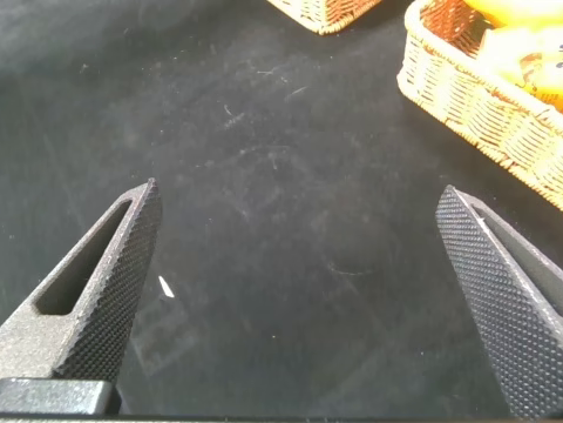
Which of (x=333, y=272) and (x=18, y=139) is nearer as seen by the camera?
(x=333, y=272)

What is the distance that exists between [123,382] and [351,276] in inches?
7.25

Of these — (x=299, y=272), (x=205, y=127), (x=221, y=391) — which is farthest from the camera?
(x=205, y=127)

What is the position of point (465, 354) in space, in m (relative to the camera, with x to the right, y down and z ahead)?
(0.115, 0.090, 0.240)

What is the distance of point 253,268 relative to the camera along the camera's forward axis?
296mm

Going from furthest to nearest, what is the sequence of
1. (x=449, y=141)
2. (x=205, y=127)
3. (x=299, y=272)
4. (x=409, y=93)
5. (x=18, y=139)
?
1. (x=18, y=139)
2. (x=205, y=127)
3. (x=409, y=93)
4. (x=449, y=141)
5. (x=299, y=272)

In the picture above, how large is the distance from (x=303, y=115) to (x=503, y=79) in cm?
16.3

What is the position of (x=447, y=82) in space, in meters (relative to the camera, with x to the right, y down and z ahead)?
(0.126, -0.098, 0.293)

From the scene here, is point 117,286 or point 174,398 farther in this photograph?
point 174,398

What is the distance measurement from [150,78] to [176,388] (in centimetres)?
32.2

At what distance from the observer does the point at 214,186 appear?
339mm

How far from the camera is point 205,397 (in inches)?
10.17

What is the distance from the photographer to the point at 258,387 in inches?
10.03

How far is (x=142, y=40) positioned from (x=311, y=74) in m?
0.222

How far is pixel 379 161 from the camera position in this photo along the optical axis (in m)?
0.318

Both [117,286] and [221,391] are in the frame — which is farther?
[221,391]

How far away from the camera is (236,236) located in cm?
31.1

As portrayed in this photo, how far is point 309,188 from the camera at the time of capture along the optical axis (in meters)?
0.319

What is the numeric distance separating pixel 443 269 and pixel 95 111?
38.1 centimetres

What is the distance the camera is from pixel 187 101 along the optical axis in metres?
0.393

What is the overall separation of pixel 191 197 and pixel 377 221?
16.0cm

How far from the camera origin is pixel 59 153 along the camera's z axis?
1.295 feet

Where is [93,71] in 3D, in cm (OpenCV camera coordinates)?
(-22.4, -16.7, 44.5)
